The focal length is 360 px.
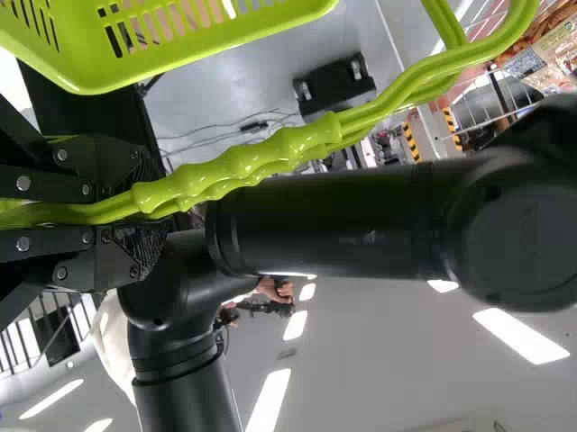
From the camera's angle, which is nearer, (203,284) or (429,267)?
(429,267)

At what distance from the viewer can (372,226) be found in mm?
209

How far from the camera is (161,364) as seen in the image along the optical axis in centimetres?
29.6

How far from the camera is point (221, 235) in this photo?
0.259m

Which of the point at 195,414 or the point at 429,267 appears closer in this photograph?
the point at 429,267

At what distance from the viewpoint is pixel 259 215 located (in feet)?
0.804

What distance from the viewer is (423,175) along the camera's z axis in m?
0.203

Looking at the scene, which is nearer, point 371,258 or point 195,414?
point 371,258

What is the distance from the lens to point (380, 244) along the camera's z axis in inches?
8.19

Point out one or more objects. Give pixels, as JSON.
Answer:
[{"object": "basket handle", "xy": [262, 157]}]

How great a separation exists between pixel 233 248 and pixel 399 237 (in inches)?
4.61

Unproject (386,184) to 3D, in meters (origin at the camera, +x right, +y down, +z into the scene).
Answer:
(0.059, -0.017, 0.212)

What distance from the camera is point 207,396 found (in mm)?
303

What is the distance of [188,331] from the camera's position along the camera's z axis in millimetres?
301

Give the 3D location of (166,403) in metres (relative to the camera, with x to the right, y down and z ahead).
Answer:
(-0.101, 0.159, 0.292)

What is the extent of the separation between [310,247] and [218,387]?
17.4cm

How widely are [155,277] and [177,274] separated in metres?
0.019
